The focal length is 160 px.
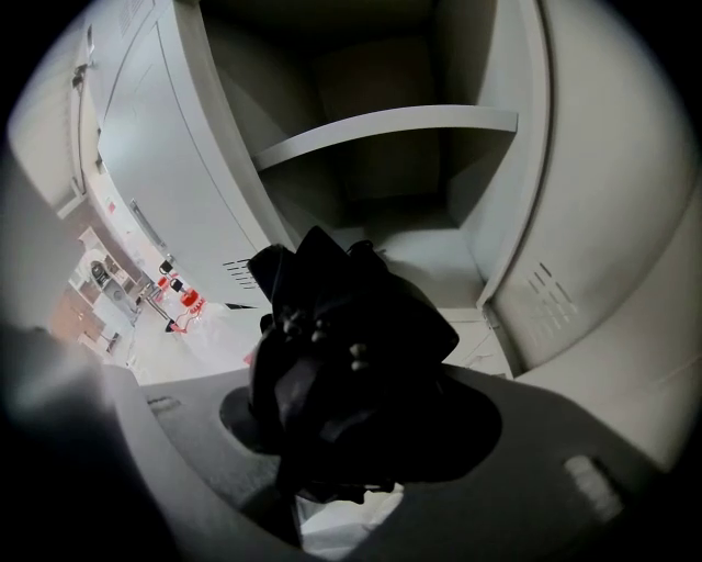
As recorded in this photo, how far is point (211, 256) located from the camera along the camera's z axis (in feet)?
0.691

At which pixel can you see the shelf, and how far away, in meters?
[383, 124], 0.118 meters

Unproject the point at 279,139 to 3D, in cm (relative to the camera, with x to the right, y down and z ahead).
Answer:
(-11.4, -21.3, 20.0)

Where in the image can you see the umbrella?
(341, 340)

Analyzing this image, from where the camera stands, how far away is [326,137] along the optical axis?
13.4 cm

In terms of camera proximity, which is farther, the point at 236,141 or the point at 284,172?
the point at 284,172

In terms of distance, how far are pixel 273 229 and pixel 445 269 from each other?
262mm

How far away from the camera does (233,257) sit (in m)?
0.206

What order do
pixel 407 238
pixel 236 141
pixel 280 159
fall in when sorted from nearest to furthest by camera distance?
pixel 236 141 → pixel 280 159 → pixel 407 238

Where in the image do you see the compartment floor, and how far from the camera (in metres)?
(427, 249), 0.298 metres

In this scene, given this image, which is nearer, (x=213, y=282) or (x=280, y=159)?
(x=280, y=159)

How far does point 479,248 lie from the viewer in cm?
22.7

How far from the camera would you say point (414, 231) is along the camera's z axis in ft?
1.142

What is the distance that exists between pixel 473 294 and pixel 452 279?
4.0cm

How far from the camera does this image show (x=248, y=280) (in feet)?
0.795

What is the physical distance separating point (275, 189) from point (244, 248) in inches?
4.06

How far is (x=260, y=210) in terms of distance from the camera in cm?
15.9

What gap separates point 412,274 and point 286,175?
271 mm

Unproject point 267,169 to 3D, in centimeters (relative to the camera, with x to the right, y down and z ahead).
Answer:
(-12.3, -15.5, 19.8)

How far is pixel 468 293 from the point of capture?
0.706ft
